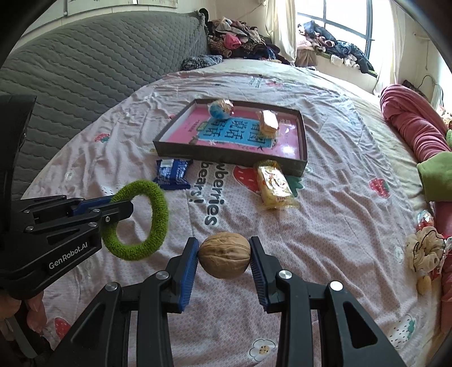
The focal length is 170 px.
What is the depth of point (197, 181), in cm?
29.8
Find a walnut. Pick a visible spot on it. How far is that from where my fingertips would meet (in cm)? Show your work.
Where the fingertips would meet: pixel (225, 245), depth ≈ 12.9 cm
Walnut: pixel (225, 255), depth ≈ 9.7 cm
Ahead = object depth - fingertip depth = 9.7 - 12.9 = -3.2 cm
Right of the fingertips ≈ -0.1 cm
Down from the fingertips ≈ -0.3 cm
Straight-line distance = √(ahead² + right² + down²) = √((-3.2)² + (-0.1)² + (-0.3)²) = 3.2 cm
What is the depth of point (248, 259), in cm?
10.1
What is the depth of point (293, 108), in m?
0.45
